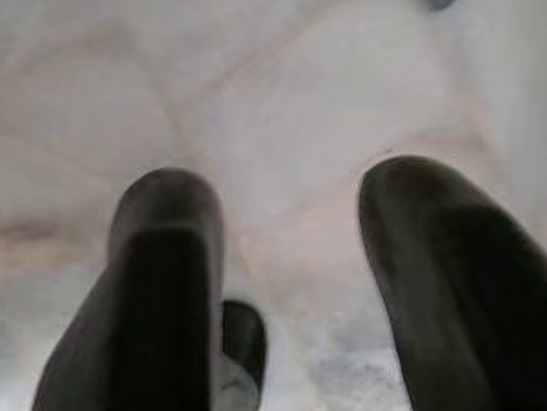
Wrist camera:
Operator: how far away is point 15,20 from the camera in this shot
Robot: 25.4 inches
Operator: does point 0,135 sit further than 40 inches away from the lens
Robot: no
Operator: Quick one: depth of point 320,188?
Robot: 25.6 inches
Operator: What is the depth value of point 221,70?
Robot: 25.6 inches
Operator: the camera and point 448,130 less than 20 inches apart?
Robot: no
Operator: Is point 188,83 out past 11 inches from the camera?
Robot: yes
